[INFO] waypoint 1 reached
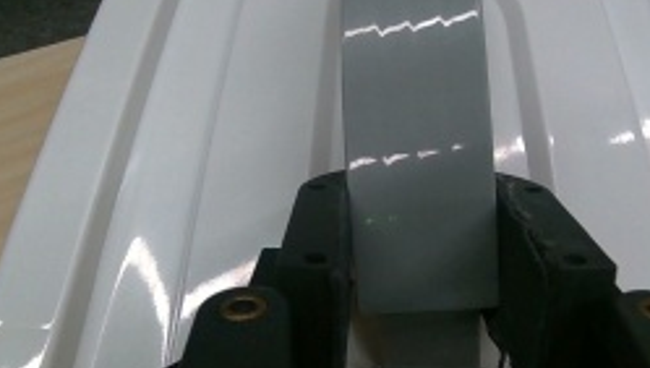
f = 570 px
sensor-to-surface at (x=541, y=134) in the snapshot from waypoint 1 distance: 24 cm
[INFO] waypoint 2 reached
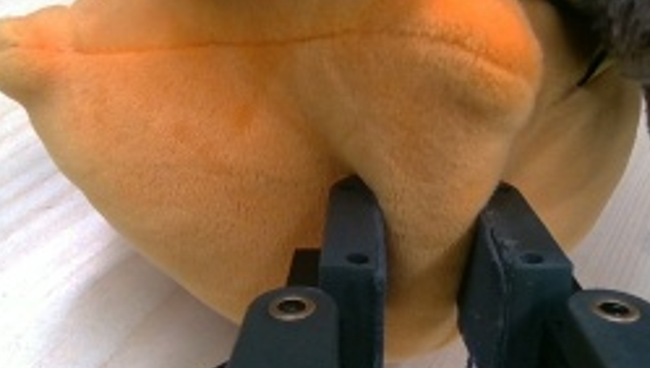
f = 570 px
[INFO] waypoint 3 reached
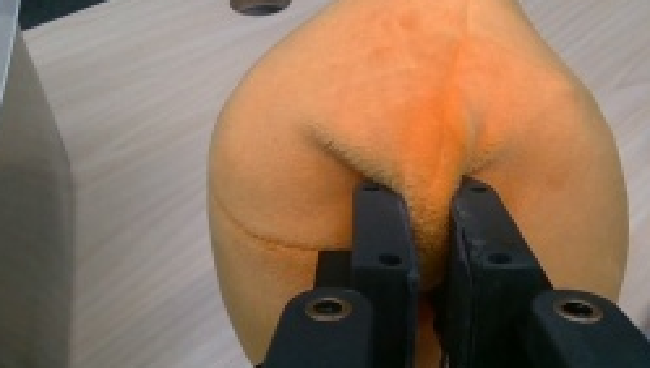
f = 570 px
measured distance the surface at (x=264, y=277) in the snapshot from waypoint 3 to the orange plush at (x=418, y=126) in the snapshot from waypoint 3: 4 cm
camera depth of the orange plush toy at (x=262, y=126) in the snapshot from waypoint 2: 10 cm
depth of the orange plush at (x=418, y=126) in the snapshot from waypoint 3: 10 cm
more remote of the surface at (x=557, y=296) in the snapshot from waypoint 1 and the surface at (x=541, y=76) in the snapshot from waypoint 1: The surface at (x=541, y=76) in the snapshot from waypoint 1
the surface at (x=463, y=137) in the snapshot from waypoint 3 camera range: 10 cm
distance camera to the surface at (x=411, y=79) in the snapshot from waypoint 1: 11 cm
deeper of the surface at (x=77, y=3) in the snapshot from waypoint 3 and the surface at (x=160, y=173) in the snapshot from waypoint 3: The surface at (x=77, y=3) in the snapshot from waypoint 3
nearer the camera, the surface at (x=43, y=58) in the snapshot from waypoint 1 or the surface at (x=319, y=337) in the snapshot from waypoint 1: The surface at (x=319, y=337) in the snapshot from waypoint 1
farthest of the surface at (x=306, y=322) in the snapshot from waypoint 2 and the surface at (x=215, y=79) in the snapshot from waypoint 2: The surface at (x=215, y=79) in the snapshot from waypoint 2
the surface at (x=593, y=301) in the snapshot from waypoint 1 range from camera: 8 cm
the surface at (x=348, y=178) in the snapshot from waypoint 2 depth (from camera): 10 cm
